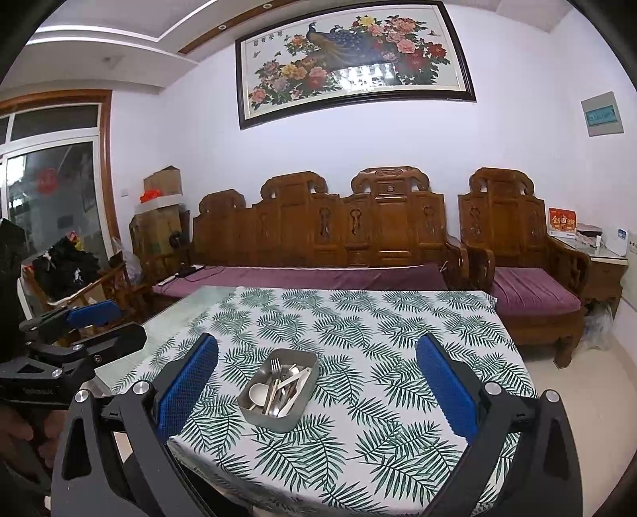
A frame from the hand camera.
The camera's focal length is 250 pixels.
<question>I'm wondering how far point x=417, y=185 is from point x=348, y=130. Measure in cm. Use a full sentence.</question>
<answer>Measured in 3D, the distance from point x=348, y=130 to point x=417, y=185 is 61.1 centimetres.</answer>
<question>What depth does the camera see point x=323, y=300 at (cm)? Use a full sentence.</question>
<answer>Relative to the camera, point x=323, y=300 sits at a depth of 96.1 centimetres.</answer>
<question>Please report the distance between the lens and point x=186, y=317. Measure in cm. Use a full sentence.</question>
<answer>The distance from the camera to point x=186, y=317 is 91.3 centimetres.</answer>
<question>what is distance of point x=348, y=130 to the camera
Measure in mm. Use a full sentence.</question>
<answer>The z-distance from the camera to point x=348, y=130 is 1501 millimetres.</answer>
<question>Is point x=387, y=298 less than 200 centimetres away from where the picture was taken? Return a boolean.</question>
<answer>True</answer>
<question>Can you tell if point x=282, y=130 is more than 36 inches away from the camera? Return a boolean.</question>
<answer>True</answer>
